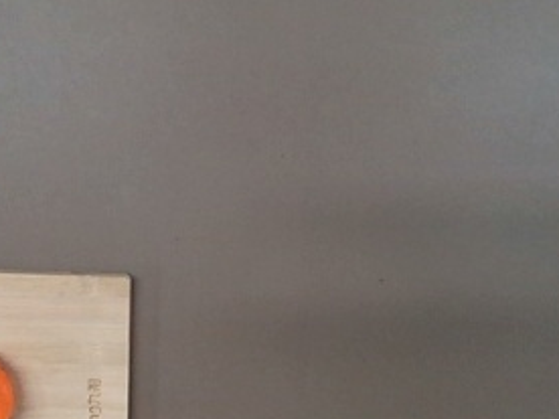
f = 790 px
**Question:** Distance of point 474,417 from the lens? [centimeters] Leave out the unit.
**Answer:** 66.6

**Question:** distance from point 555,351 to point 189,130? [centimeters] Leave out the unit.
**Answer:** 34.8

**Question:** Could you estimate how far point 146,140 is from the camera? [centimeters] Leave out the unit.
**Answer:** 61.1

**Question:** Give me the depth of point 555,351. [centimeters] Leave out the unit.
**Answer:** 66.9

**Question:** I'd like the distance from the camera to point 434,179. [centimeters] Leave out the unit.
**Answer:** 64.2

